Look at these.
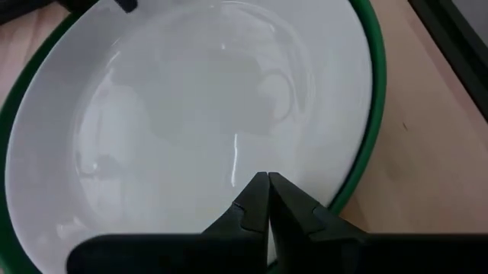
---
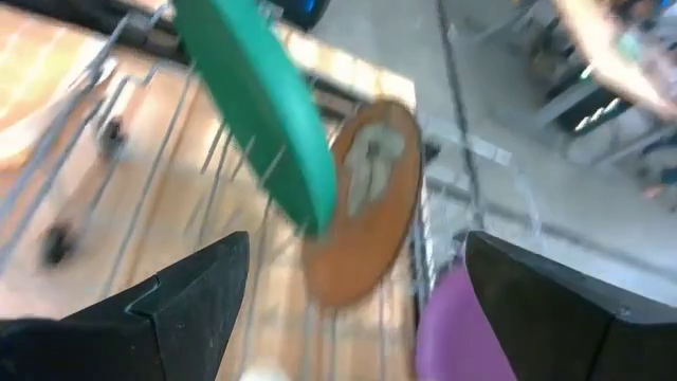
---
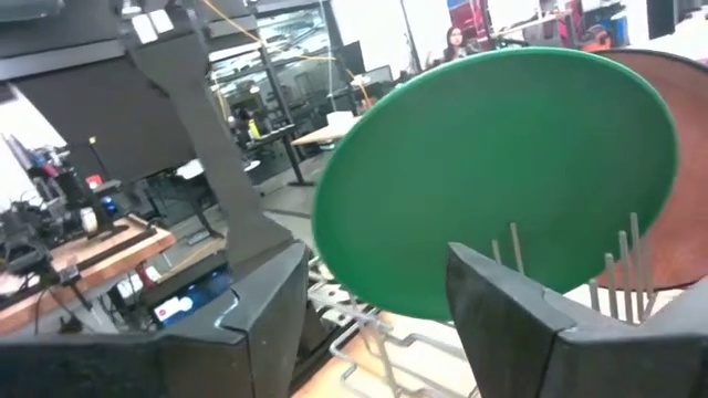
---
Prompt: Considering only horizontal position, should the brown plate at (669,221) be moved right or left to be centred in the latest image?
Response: Left.

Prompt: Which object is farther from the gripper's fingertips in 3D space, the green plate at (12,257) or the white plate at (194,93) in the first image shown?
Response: The green plate.

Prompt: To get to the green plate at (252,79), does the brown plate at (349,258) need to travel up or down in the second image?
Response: Up.

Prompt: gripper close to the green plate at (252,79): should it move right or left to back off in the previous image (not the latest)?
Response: Right.

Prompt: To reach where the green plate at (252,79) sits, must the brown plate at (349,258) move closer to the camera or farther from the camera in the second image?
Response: Closer.

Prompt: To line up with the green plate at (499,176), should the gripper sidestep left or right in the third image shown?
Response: Right.

